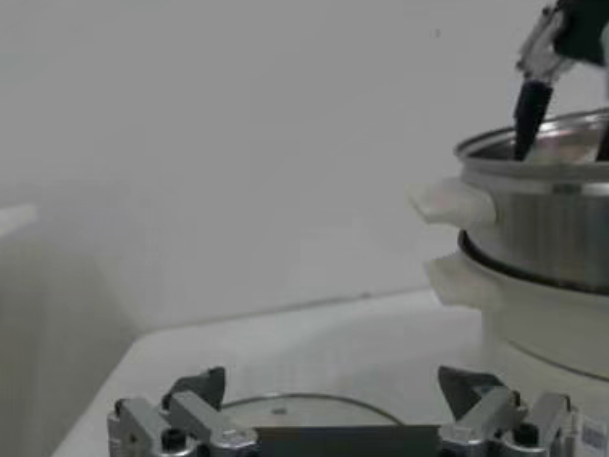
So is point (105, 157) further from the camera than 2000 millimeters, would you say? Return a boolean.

False

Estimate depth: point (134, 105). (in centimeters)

67.2 centimeters

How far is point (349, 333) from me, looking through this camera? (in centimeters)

62.7 centimeters

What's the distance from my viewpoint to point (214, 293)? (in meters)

0.730 meters

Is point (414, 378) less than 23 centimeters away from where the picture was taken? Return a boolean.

False

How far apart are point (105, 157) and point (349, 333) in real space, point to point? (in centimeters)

38.3 centimeters

